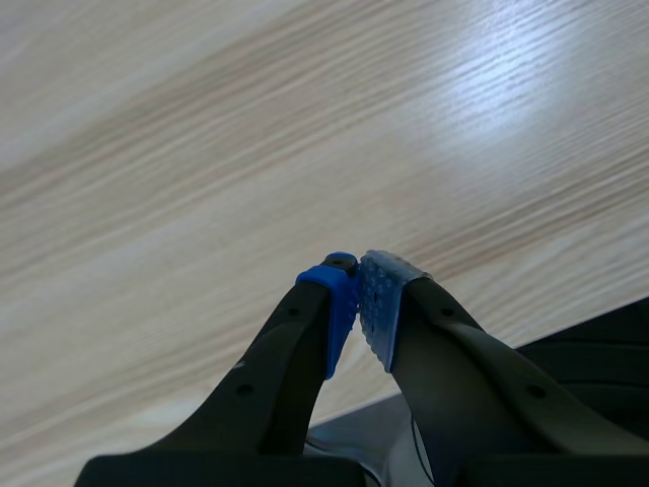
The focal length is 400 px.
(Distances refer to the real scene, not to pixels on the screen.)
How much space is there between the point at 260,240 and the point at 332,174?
48mm

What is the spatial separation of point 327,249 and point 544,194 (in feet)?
0.32

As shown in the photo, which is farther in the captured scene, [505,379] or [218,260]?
[218,260]

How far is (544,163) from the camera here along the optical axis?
172mm

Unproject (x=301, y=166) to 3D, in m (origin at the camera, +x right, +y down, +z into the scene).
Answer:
(-0.013, -0.042, 0.198)

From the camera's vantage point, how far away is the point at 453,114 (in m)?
0.18

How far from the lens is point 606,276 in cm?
16.0

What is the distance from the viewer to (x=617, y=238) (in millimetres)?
161

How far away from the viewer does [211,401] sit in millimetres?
64

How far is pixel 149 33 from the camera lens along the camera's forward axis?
23.4 cm

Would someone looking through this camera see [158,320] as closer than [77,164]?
Yes

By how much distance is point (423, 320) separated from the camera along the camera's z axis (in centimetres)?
9.1

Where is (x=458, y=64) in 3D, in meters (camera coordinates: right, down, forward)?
(0.062, -0.089, 0.187)

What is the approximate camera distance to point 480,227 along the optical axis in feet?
0.57

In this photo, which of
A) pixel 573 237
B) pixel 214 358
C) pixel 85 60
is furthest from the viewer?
pixel 85 60

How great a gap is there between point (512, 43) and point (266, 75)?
0.399 feet

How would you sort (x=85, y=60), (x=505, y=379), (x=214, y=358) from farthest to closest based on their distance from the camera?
(x=85, y=60)
(x=214, y=358)
(x=505, y=379)

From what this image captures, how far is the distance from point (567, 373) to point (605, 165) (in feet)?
0.86

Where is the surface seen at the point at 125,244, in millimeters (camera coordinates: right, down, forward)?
(-110, -4, 216)

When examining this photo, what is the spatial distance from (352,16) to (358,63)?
0.089 feet

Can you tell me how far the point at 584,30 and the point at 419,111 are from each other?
0.08 meters

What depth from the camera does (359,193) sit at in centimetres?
18.9
